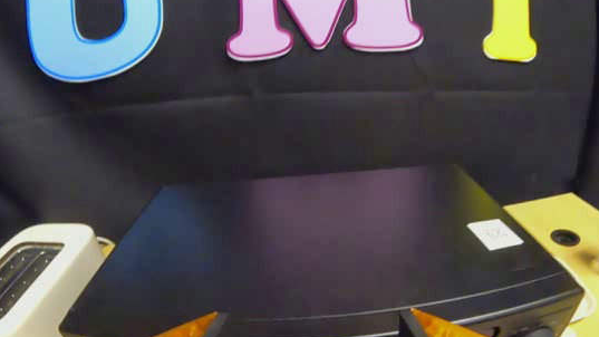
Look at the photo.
farther target (the spot at pixel x=316, y=265, the spot at pixel x=122, y=9):
The spot at pixel x=122, y=9.
farther target (the spot at pixel x=576, y=115, the spot at pixel x=71, y=194):
The spot at pixel x=576, y=115.
camera-to-spot at pixel x=253, y=119 distance:
65.1 centimeters.
the spot at pixel x=384, y=161 range from camera:
71.9 centimeters.
the spot at pixel x=297, y=111 observed depth:
65.7 centimeters.
est. distance the spot at pixel x=316, y=265 to the spot at pixel x=384, y=161:
52.9 centimeters.
